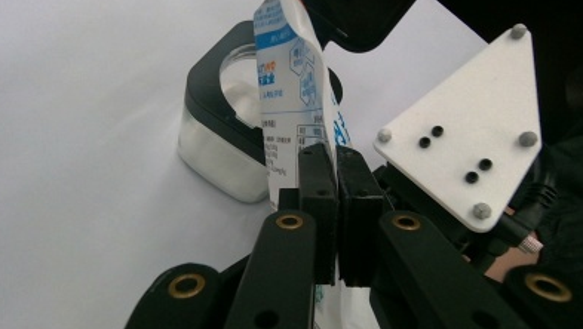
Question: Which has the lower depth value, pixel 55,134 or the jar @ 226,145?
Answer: The jar @ 226,145.

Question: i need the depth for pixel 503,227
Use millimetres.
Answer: About 118 mm.

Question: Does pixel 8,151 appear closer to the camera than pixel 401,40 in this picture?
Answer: Yep.

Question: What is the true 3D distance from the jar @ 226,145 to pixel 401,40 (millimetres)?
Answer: About 292 mm.

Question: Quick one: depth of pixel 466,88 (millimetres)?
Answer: About 127 mm.

